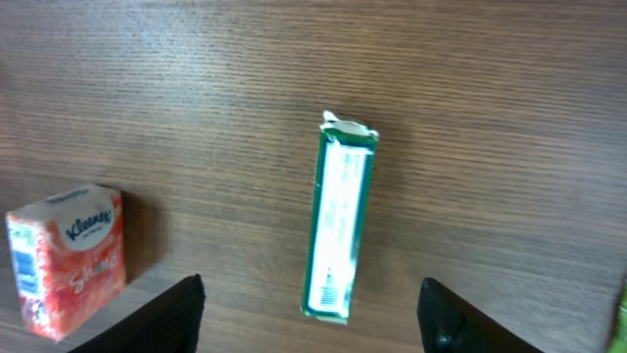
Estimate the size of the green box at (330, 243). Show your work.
Physical size: about 9.5 cm
Edges: (318, 318), (351, 122)
Size in the image = sqrt((351 - 318)^2 + (318 - 122)^2) = 199 px
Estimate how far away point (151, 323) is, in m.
0.067
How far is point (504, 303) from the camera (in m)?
0.176
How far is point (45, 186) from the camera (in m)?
0.211
